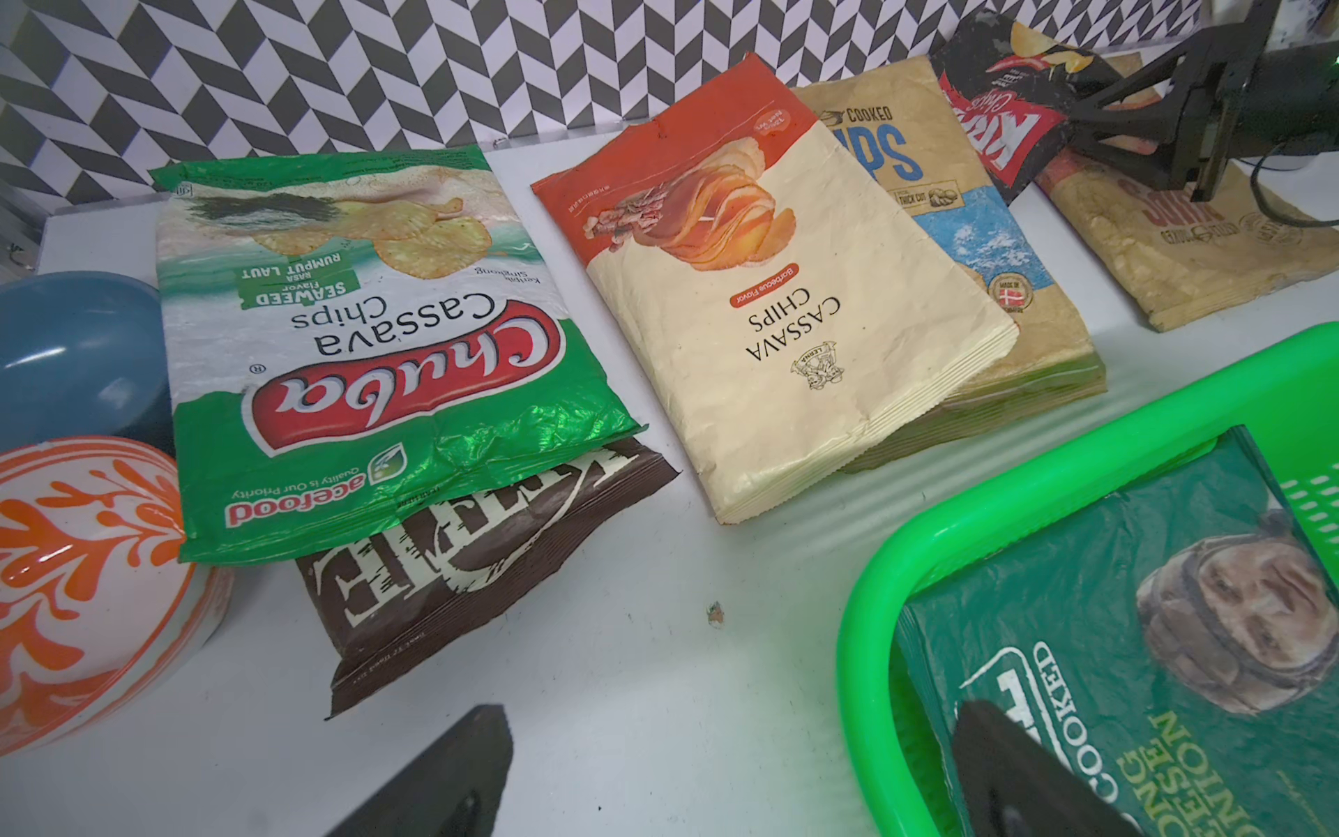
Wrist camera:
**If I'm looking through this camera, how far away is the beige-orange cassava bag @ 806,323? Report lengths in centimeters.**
29.4

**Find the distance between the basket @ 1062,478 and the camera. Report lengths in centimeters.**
18.7

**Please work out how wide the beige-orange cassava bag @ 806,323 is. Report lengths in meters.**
0.192

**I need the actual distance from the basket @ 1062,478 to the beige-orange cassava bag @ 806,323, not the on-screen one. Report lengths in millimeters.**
156

